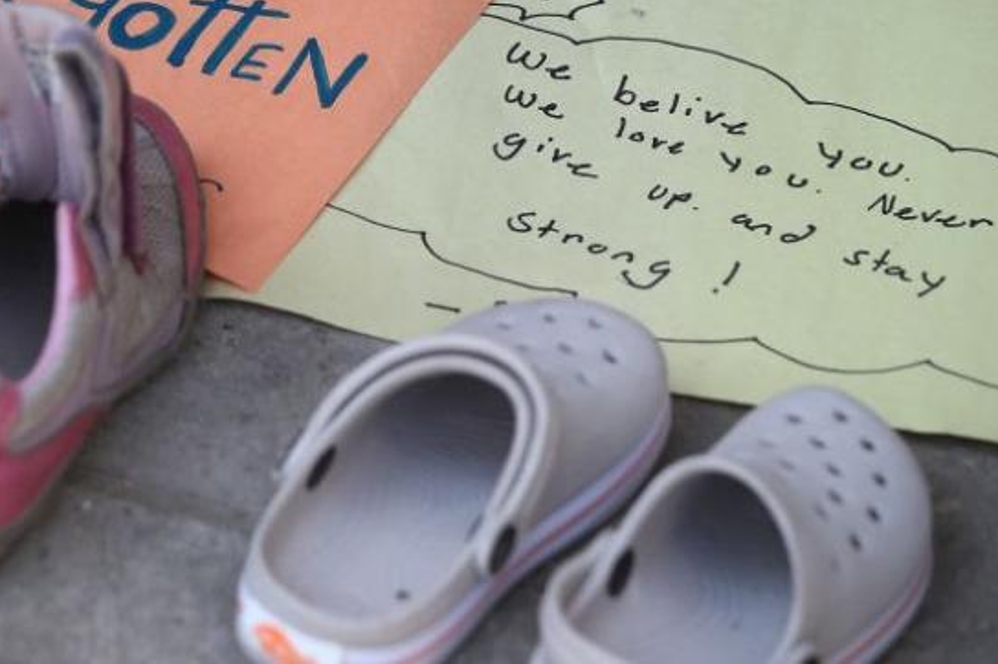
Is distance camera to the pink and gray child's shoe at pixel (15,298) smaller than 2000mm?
Yes.

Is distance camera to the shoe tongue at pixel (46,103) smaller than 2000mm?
Yes.

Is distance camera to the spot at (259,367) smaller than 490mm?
No.

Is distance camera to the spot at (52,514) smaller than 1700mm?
Yes.

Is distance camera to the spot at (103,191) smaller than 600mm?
No.

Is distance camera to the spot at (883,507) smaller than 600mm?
No.

